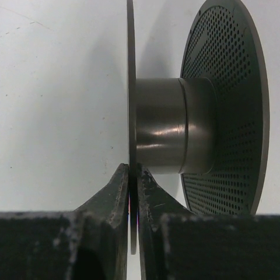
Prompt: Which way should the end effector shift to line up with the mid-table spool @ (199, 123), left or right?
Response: Right.

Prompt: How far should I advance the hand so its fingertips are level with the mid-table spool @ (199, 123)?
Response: 4.6 centimeters.

